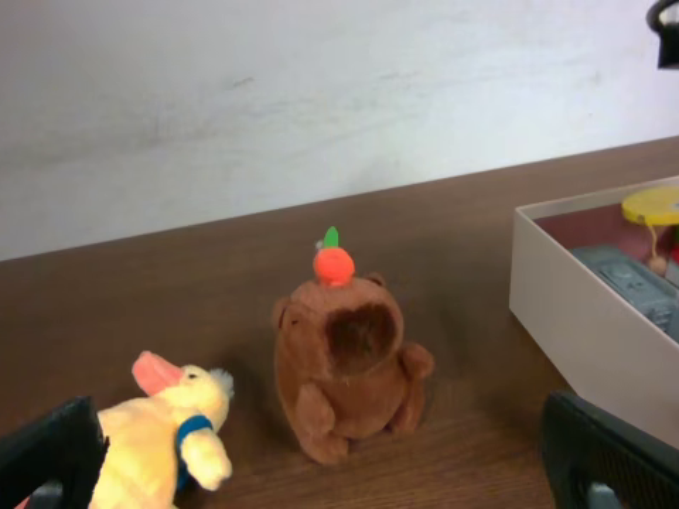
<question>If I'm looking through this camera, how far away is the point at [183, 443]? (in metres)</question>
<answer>About 0.246 metres</answer>
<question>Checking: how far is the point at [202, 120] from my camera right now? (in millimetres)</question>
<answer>About 563 millimetres</answer>
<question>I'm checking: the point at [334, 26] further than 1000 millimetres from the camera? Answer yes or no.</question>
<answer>No</answer>
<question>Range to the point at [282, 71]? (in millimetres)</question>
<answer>About 547 millimetres</answer>
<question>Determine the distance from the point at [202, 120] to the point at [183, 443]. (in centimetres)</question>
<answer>About 42.3 centimetres</answer>
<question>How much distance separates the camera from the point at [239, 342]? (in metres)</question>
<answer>About 0.392 metres</answer>
